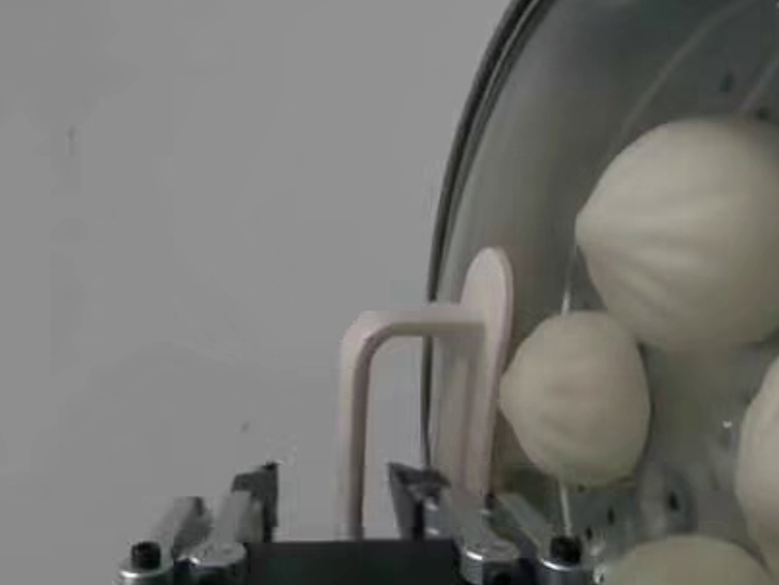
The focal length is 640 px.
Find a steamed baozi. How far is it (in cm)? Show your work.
Position in the image: (697, 217)
Edges: (696, 120), (696, 348)
Size in pixels = 348 - 120 = 228 px
Actual size ≈ 7.0 cm
Depth = focal length · actual size / size in pixels = 640 · 7.0 / 228 = 19.6 cm
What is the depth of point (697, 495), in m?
0.234
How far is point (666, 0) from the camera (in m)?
0.210
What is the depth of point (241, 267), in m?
0.499
